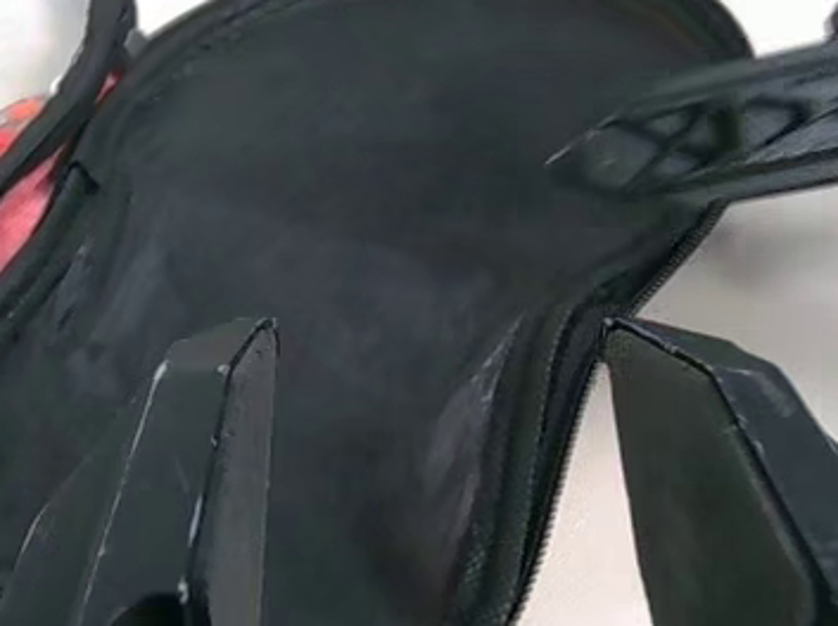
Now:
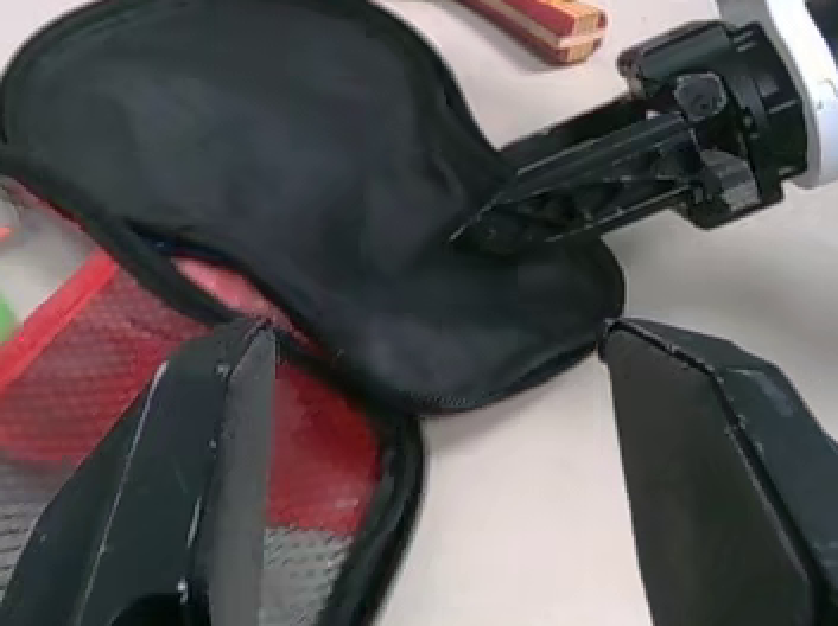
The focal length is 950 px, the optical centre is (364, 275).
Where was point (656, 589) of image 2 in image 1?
on the gripper
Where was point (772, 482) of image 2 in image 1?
on the gripper
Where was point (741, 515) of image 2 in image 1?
on the gripper
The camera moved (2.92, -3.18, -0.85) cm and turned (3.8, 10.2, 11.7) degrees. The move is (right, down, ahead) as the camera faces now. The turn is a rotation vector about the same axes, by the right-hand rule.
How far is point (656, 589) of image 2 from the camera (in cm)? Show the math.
Match in image 1: it moves with the camera, so can't triangulate
Depth by eye ≈ 9.0 cm
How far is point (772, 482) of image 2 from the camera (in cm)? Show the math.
Match in image 1: it moves with the camera, so can't triangulate
Depth by eye ≈ 6.9 cm
